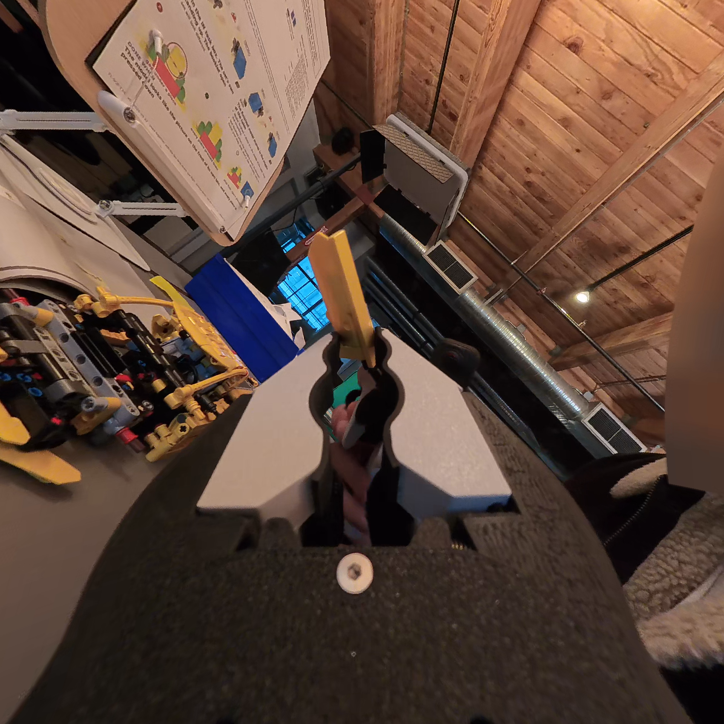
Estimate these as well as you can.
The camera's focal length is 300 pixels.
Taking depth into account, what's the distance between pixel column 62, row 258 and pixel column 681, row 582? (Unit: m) Roughly 0.486 m
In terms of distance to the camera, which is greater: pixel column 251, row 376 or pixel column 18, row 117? Pixel column 251, row 376
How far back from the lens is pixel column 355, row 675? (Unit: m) Roughly 0.040 m
